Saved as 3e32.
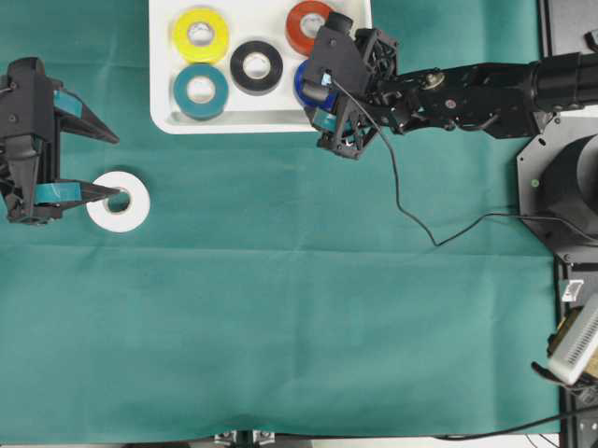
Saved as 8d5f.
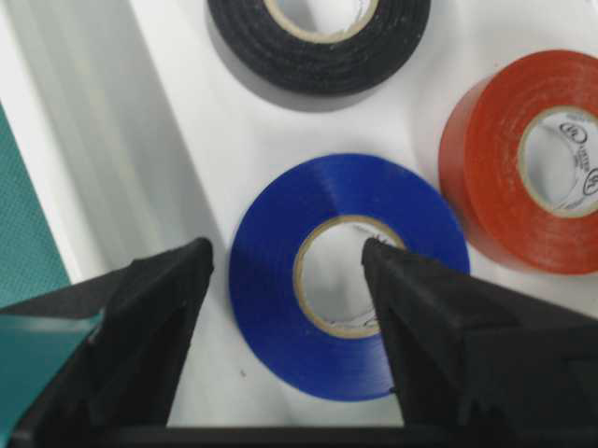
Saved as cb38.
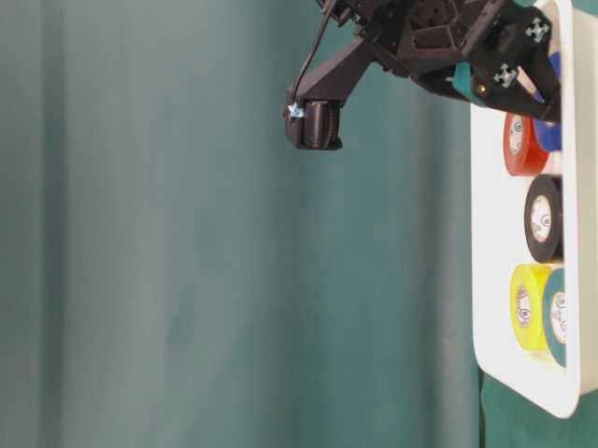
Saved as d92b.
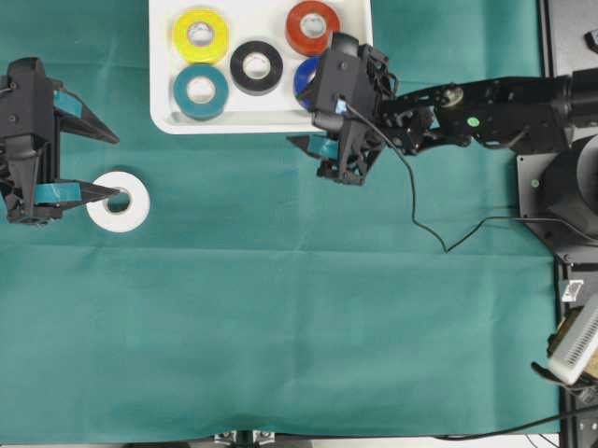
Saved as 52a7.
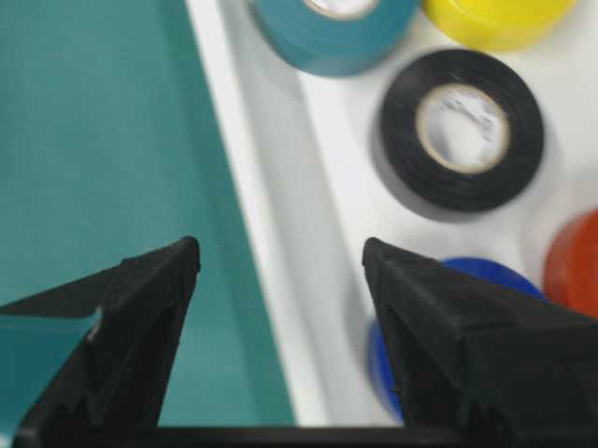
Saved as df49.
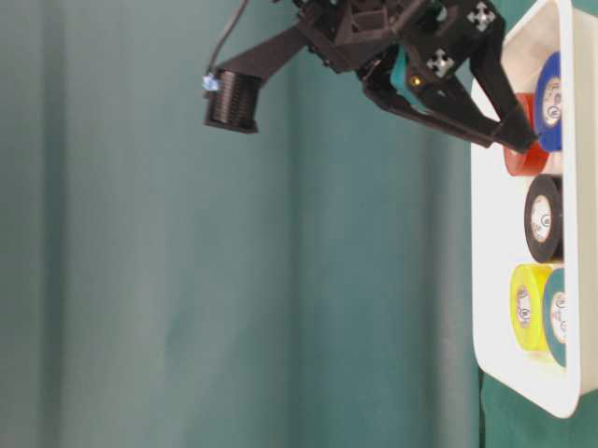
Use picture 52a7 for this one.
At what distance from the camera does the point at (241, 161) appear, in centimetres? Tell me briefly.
About 21.3 cm from the camera.

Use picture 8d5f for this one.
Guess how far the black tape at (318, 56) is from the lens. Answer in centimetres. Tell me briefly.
Around 18.0 cm.

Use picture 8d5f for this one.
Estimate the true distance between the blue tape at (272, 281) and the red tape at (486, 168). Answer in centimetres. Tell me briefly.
That's roughly 7.4 cm.

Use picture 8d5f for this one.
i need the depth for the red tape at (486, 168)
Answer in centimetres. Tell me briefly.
18.7 cm.

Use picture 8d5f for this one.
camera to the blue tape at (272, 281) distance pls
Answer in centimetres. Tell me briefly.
That's 18.8 cm.

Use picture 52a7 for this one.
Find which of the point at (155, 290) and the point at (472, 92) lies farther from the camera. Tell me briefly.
The point at (472, 92) is further.

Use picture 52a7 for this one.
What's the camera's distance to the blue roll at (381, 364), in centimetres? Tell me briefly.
The depth is 22.5 cm.

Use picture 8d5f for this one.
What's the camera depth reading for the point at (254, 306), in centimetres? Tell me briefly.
18.7 cm from the camera.

